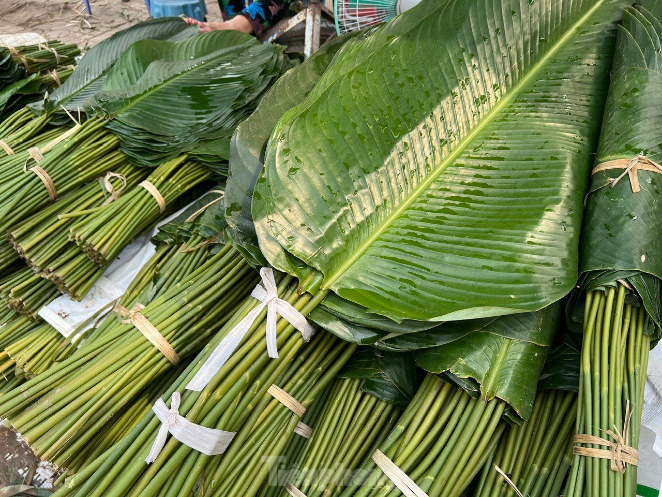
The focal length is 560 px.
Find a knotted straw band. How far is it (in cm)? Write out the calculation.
Pixel: (616, 447)
Edge pixels: (572, 447), (638, 451)
Span in the image = √((638 − 572)² + (451 − 447)²) = 66 px
Actual span ≈ 8.0 cm
Depth = focal length × actual span / span in the image = 560 × 8.0 / 66 = 67.9 cm
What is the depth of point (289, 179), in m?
0.781
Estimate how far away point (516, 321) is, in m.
0.770
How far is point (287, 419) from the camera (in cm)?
81.2
